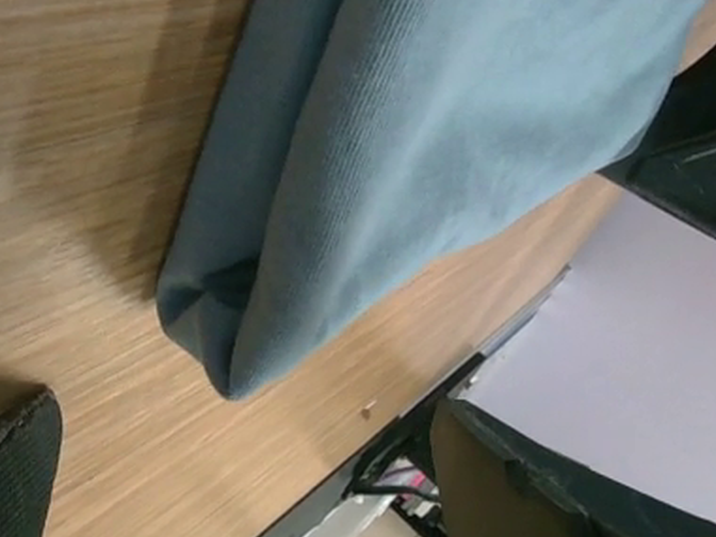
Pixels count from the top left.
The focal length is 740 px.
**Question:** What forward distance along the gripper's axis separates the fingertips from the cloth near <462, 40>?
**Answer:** 0.8in

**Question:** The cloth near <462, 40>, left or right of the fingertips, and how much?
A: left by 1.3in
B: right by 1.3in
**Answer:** B: right by 1.3in

